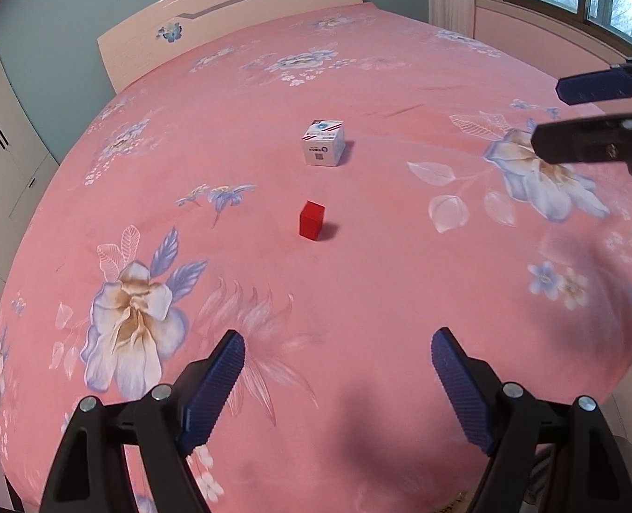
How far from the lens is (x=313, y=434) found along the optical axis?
195mm

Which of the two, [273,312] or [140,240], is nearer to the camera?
[273,312]

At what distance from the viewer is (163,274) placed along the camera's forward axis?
0.322m

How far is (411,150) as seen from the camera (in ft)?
1.184

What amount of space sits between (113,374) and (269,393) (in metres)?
0.212

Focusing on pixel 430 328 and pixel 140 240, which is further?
pixel 140 240

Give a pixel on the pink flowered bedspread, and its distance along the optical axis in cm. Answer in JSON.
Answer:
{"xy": [383, 253], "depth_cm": 27.8}

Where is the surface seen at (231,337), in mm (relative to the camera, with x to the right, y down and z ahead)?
(-35, 33, 110)

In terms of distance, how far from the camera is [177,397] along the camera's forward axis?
0.239ft

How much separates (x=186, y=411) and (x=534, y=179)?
421mm

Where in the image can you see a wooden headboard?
(226,11)

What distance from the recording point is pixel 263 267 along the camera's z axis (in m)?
0.296

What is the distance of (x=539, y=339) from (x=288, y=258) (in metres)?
0.262

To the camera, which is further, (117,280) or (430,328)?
(117,280)

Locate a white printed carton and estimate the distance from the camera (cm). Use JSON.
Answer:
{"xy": [322, 143], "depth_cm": 34.5}

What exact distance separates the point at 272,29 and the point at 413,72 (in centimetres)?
115.0

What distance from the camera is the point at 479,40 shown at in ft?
4.079

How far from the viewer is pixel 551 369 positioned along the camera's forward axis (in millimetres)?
174

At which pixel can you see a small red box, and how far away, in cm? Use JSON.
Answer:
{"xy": [311, 219], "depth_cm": 28.6}

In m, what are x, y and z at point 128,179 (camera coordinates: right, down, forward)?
(-0.405, -0.163, 0.500)

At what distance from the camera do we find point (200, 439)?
0.070 meters
